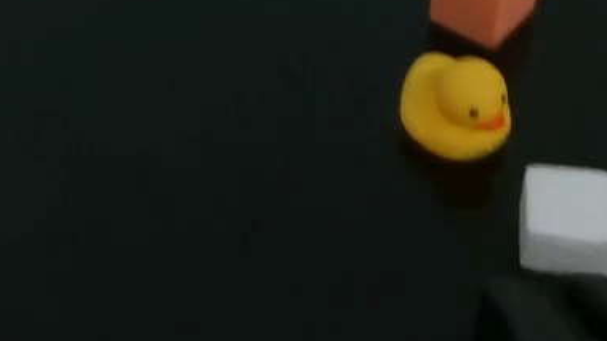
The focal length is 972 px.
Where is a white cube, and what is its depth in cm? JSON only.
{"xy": [571, 216], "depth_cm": 39.2}
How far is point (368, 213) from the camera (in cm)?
43.8
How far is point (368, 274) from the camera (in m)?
0.417
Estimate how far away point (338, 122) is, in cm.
47.4
